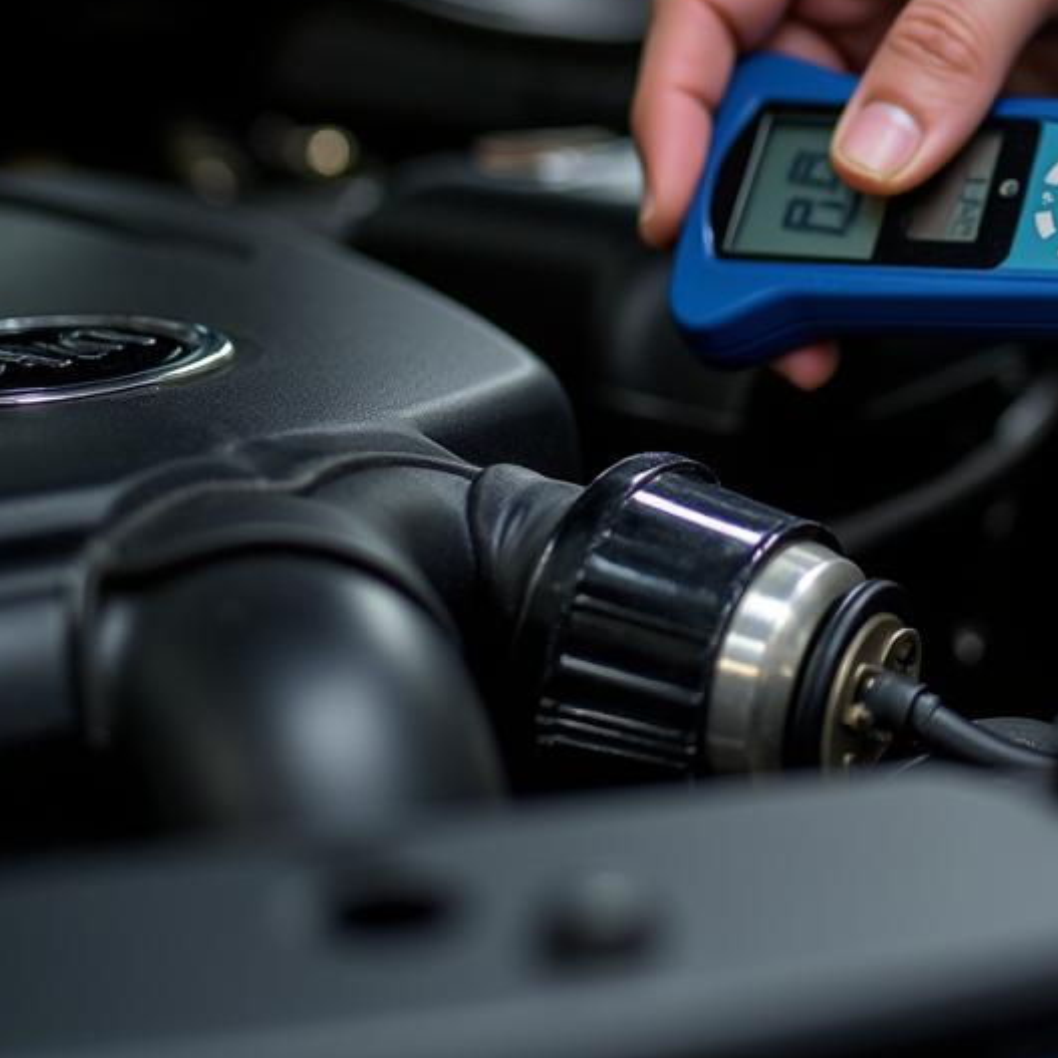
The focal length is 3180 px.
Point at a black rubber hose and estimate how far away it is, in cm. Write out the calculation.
Location: (286, 699)
Edges: (93, 663), (490, 733)
Size in the image = √((490 − 93)² + (733 − 663)²) = 403 px
Physical size ≈ 8.0 cm
Distance = focal length × physical size ÷ size in the image = 3180 × 8.0 ÷ 403 = 63.1 cm
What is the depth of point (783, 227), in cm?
89.0
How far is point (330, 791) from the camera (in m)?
0.613
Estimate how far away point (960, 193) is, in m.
0.875
